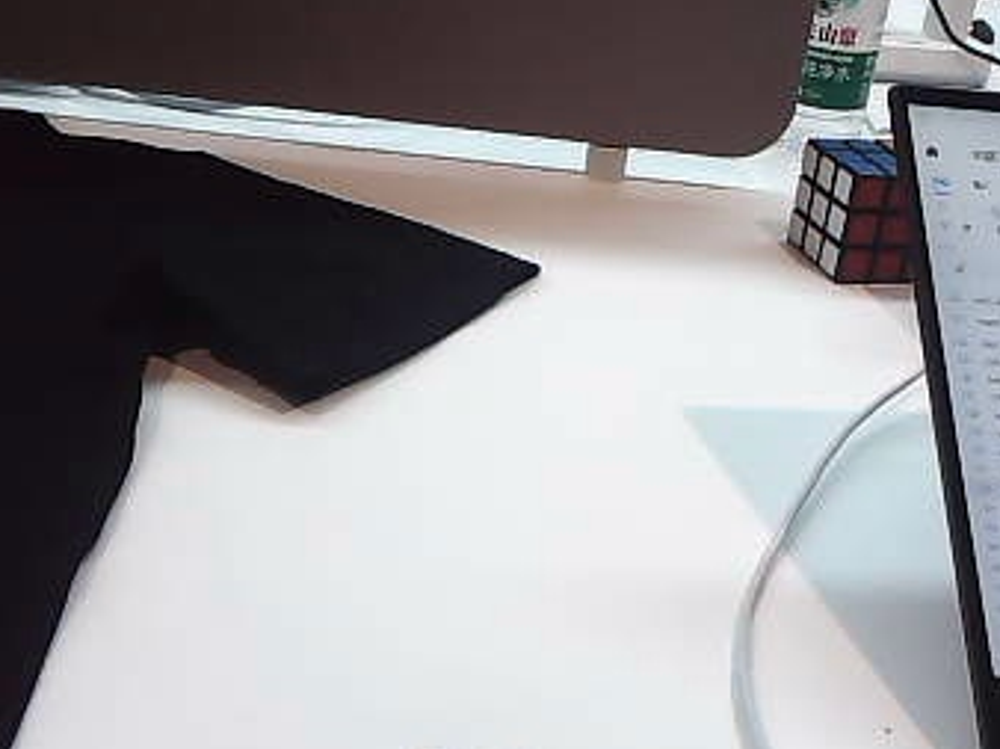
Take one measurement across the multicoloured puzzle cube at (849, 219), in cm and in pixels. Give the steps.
Actual span ≈ 7.5 cm
Edges: (849, 137), (849, 282)
Span in the image = 282 - 137 = 145 px
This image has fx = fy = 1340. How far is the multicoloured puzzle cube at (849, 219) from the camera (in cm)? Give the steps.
Depth = focal length · actual span / span in the image = 1340 · 7.5 / 145 = 69.3 cm
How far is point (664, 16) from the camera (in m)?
0.73
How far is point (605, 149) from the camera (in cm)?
77.7
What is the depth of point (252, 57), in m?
0.73
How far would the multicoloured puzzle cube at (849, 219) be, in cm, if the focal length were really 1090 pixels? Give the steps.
Depth = focal length · actual span / span in the image = 1090 · 7.5 / 145 = 56.4 cm
